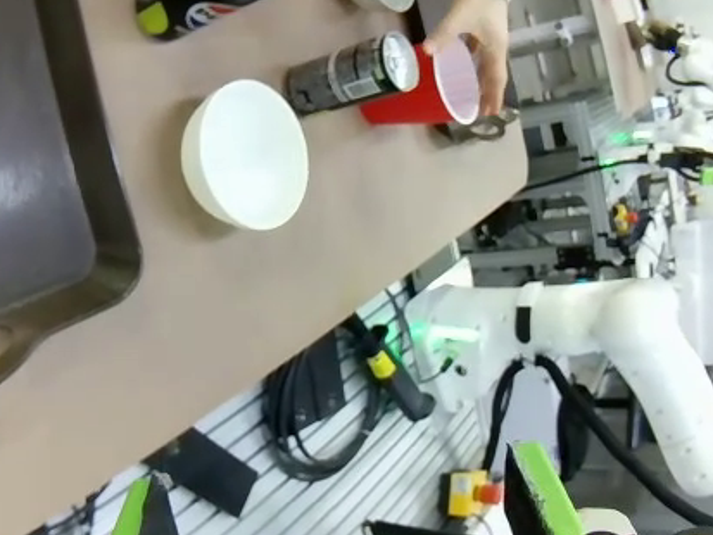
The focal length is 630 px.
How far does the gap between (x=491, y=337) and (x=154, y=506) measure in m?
0.814

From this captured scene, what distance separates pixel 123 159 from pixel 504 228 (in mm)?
2130

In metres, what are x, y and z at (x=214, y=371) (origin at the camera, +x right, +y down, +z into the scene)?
(-0.112, 0.084, 0.487)

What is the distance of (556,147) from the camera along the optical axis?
228.8 centimetres

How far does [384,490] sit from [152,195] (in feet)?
1.996

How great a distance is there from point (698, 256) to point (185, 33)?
92.39 inches

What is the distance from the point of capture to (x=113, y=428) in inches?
15.90

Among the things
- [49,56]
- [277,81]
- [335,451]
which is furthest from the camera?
[335,451]

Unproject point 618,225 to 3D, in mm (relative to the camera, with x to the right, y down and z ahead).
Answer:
(1005, -152, 2252)

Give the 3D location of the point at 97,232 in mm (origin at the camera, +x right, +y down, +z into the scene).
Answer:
(-171, -23, 389)

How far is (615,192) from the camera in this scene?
2.250 meters

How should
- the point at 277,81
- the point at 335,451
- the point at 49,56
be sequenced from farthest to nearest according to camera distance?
the point at 335,451
the point at 277,81
the point at 49,56

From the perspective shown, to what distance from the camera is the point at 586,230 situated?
2.324 meters

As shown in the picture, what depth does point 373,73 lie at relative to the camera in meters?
0.501

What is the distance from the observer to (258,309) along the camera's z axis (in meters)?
0.532

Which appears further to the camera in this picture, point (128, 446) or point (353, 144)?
point (353, 144)

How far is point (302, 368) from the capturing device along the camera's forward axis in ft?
2.366

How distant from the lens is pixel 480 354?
2.978 feet

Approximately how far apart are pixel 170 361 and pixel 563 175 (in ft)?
6.572

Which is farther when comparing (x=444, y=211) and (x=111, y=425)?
(x=444, y=211)

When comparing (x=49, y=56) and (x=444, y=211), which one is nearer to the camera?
(x=49, y=56)

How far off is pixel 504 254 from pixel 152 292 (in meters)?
2.087

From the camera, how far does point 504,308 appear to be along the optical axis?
2.952ft
